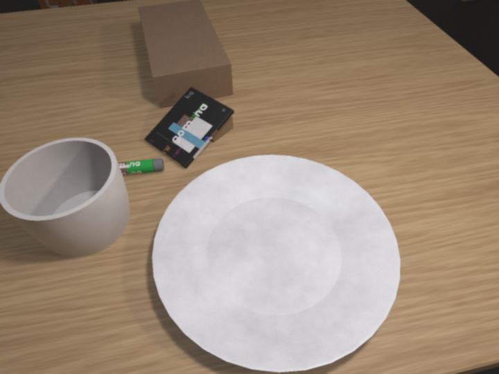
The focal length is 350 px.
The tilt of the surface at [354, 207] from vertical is 67°.
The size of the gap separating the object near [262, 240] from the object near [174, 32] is 15.9 cm.
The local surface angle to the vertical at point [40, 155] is 0°.
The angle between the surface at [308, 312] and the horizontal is 18°.
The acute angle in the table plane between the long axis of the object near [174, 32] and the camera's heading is 15°.
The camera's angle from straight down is 41°.
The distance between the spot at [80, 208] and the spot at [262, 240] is 17.7 cm.
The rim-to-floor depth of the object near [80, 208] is 7.3 cm.
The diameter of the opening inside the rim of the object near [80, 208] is 9.8 cm.
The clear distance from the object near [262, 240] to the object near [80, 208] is 3.9 cm.
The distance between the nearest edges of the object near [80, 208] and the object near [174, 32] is 15.7 cm.
